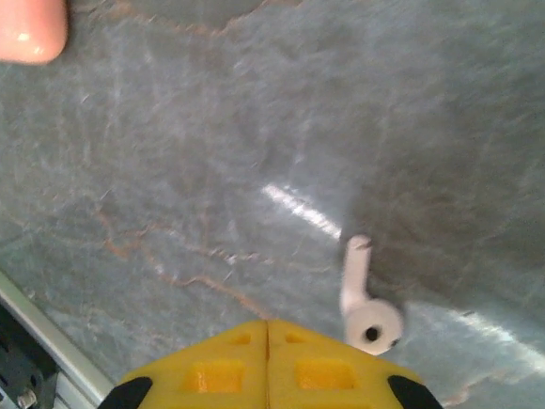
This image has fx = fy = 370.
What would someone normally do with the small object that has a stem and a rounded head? It is normally worn in the ear to listen to audio.
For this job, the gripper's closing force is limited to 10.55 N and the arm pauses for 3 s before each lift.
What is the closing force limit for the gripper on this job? The gripper's closing force is limited to 10.55 N.
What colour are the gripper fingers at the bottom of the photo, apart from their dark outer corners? Bright yellow
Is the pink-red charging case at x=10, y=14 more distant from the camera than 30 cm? No.
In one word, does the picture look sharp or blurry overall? Blurry
